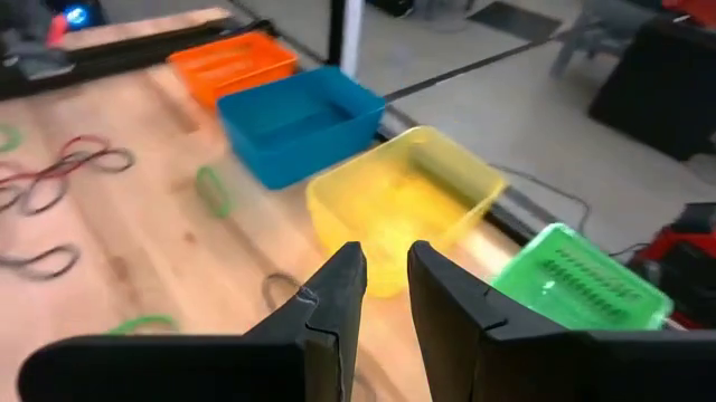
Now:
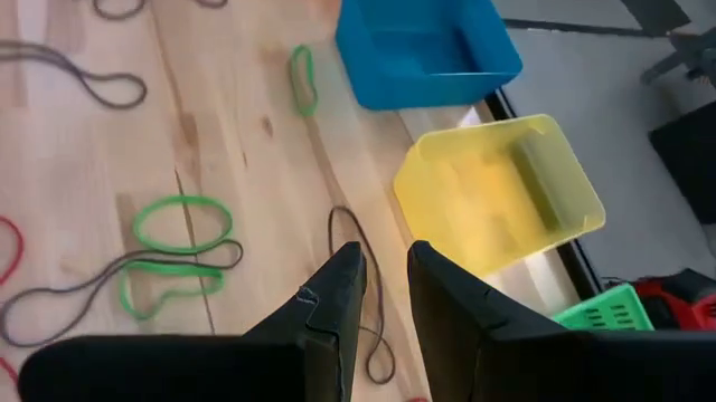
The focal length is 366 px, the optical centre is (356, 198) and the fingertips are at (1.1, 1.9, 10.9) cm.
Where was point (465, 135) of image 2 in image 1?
[356, 169]
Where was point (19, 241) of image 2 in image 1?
out of view
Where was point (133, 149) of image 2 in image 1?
[73, 302]
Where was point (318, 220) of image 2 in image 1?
[254, 292]
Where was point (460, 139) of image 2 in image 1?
[354, 174]
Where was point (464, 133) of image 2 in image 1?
[352, 168]
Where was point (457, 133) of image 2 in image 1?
[345, 170]
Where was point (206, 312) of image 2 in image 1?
out of view
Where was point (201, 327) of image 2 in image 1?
out of view
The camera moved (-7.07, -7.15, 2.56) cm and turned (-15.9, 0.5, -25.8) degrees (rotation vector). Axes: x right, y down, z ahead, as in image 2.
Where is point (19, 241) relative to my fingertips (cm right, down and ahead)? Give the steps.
Match in image 1: out of view, so can't triangulate
Estimated depth ≈ 23.6 cm
Right of the camera ≈ -22.1 cm
Down from the camera ≈ 2.9 cm
From the fingertips = (right, down, depth) − fingertips = (-22.1, 2.9, 23.6) − (1.1, 1.9, 10.9) = (-23.2, 1.0, 12.7) cm
Between the fingers? no
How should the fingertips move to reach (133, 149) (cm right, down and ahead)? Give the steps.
Match in image 1: (73, 302)
Lens distortion: small
With the camera's turn undone = (73, 302) rotated by (15.9, -0.5, 25.8) degrees = (71, 67)
Disparity in y = 67 − 149 = -82 px
Pixels from centre = 67 − 198 = -131 px
Depth = (focal length × move down − pixels from centre × move ahead) / disparity = (366 × (-7.15) − (-131) × 2.56) / (-82) = (-2616.9 − (-335.36)) / (-82) = -2281.54 / (-82) = 27.8 cm
Right of the camera ≈ -17.1 cm
Down from the camera ≈ -3.8 cm
From the fingertips = (right, down, depth) − fingertips = (-17.1, -3.8, 27.8) − (1.1, 1.9, 10.9) = (-18.2, -5.7, 16.9) cm
Between the fingers? no
